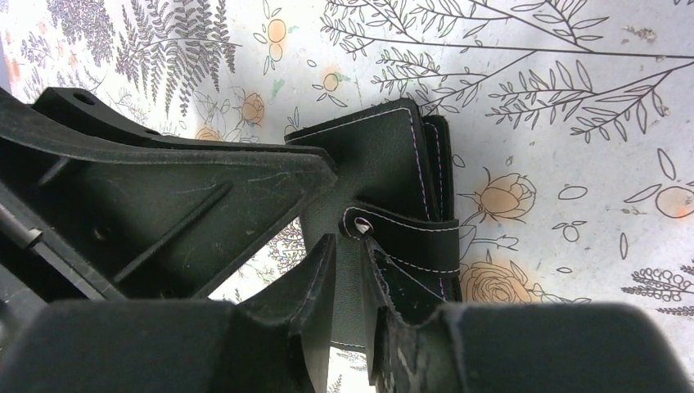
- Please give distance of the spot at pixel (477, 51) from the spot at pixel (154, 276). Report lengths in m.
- Close to 0.140 m.
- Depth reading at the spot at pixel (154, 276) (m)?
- It's 0.126 m away.
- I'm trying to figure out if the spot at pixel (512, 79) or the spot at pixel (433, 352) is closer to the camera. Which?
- It's the spot at pixel (433, 352).
